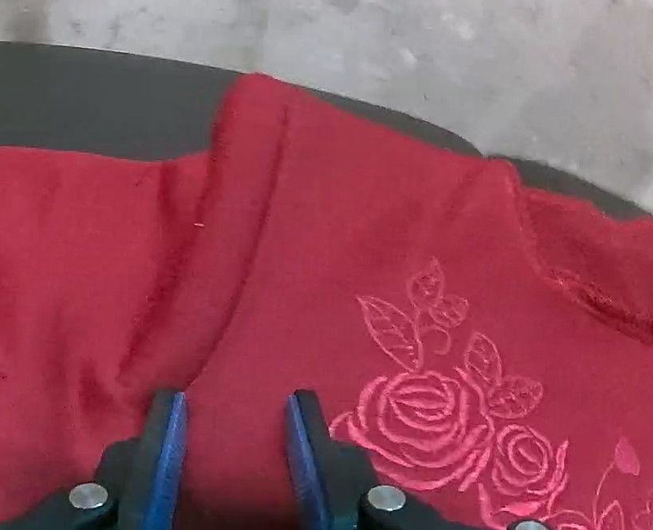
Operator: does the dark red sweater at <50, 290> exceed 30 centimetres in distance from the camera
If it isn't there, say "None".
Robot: nope
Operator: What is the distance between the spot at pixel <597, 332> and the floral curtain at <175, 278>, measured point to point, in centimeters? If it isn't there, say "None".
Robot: None
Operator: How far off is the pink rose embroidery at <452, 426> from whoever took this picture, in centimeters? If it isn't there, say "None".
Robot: 14.4 centimetres
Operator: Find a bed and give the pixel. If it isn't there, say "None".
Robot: None
